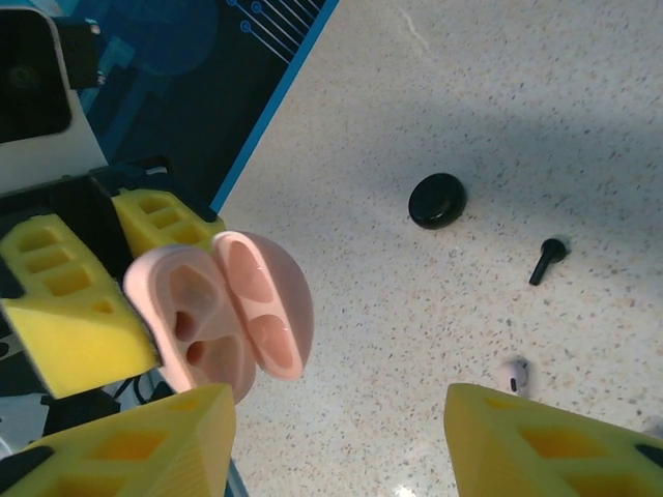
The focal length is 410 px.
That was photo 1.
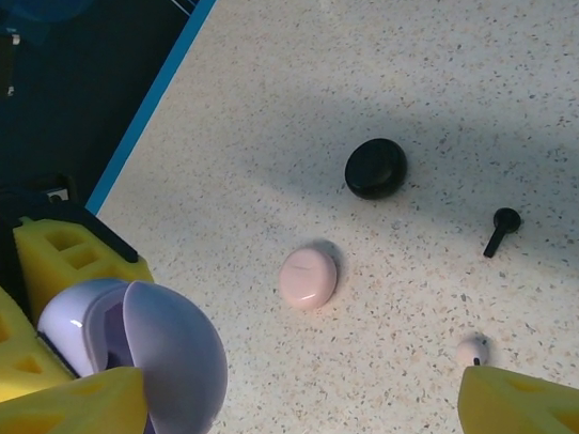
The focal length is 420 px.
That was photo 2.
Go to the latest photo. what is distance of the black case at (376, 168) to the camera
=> 312 mm.
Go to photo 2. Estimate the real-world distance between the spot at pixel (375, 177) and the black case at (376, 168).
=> 8 mm.
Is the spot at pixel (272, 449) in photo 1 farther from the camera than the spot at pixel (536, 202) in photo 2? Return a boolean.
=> True
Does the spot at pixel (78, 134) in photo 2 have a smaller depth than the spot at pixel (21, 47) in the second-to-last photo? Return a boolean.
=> False
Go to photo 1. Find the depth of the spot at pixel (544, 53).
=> 331 mm.
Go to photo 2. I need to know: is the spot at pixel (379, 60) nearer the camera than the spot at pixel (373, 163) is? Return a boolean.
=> False
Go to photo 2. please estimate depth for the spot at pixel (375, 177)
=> 310 mm.
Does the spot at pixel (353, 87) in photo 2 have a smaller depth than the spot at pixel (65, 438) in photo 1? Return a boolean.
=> False
